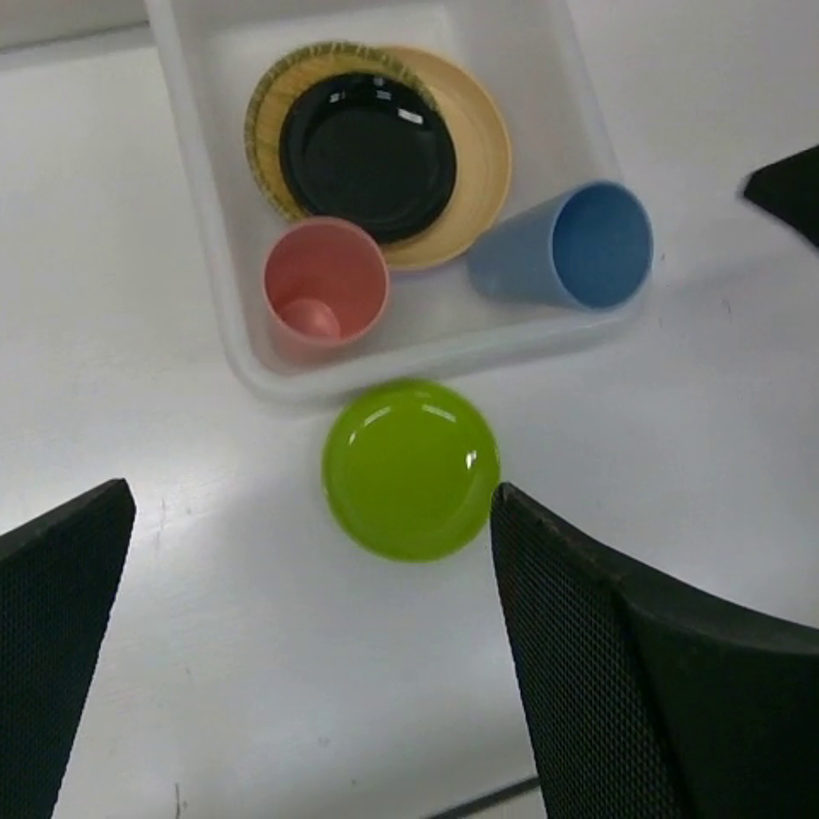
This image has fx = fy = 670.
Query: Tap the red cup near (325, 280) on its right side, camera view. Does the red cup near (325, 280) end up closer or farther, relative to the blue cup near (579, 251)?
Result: farther
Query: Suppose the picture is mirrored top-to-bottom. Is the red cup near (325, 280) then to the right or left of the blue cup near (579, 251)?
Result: left
